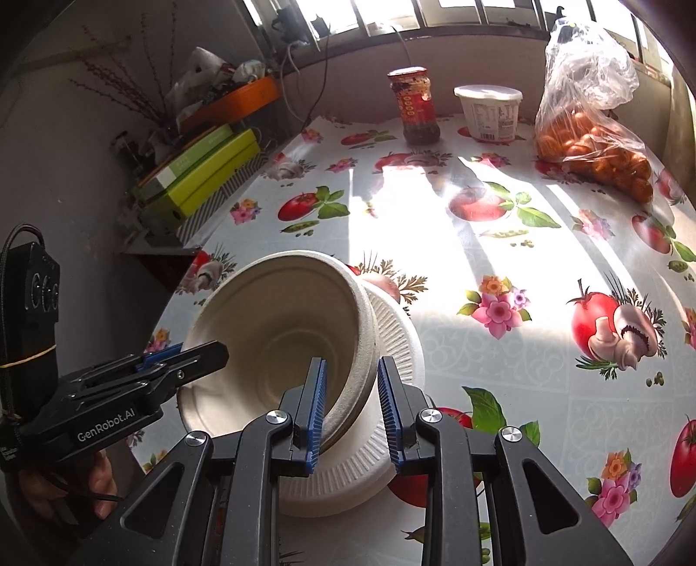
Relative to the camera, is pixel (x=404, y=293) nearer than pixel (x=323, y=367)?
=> no
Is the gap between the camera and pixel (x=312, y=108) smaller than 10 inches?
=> no
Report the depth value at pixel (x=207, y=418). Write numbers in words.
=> five inches
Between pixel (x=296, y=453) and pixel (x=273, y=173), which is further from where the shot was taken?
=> pixel (x=273, y=173)
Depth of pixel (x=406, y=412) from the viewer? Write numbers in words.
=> three inches
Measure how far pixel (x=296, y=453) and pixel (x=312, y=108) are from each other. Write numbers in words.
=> thirty inches
